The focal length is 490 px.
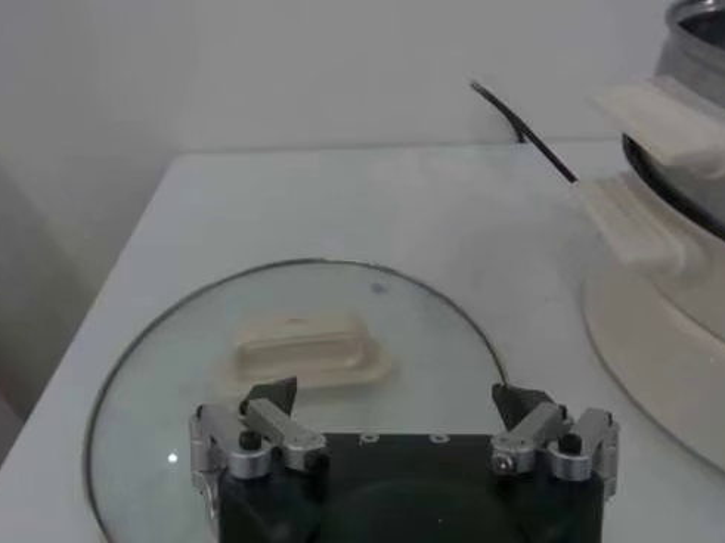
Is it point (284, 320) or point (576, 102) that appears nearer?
point (284, 320)

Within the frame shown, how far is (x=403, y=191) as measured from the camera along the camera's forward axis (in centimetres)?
53.3

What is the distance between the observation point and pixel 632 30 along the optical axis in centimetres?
54.7

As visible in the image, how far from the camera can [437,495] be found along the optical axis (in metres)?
0.13

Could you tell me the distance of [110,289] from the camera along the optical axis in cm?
42.6

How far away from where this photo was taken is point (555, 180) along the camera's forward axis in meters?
0.55

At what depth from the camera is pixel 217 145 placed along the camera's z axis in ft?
2.02

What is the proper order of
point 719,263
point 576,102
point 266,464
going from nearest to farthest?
point 266,464 → point 719,263 → point 576,102

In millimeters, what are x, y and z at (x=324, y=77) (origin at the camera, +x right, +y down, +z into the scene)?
(-45, -227, 568)

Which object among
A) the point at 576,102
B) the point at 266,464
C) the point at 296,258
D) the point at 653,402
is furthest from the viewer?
the point at 576,102

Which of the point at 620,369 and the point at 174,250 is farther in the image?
the point at 174,250

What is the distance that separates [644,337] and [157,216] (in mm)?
456

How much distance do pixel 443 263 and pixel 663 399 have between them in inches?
7.99

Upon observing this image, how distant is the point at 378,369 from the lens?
0.31m

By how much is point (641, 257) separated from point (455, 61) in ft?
1.29

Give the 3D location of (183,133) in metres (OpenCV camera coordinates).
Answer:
(-0.220, -0.170, 0.602)

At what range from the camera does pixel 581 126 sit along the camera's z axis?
0.63 meters

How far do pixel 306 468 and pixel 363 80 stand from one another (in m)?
0.51

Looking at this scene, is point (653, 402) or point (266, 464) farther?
point (653, 402)

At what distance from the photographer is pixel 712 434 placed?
0.903 ft

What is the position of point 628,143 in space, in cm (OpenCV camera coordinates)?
(16.5, -7.9, 29.7)

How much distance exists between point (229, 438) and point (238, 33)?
0.50 metres

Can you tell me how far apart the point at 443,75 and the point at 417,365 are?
0.38m
